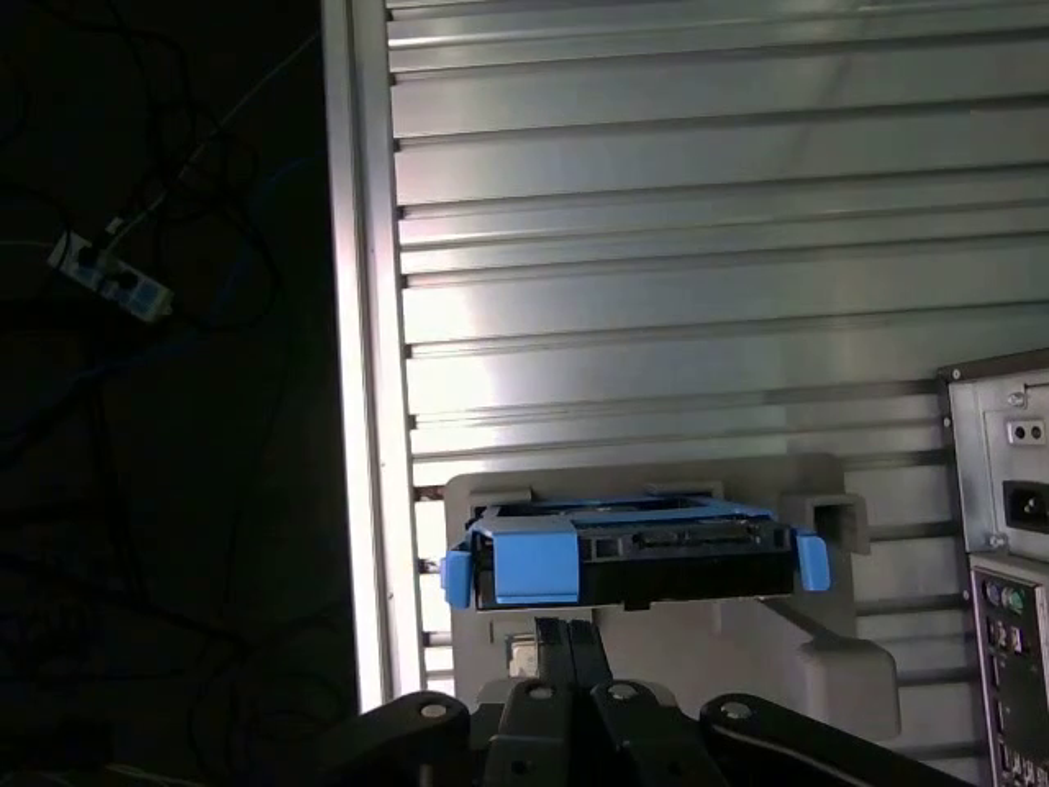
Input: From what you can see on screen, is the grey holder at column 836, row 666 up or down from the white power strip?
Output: down
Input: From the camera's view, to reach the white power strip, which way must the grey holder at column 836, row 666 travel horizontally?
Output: left
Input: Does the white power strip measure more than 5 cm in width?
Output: yes
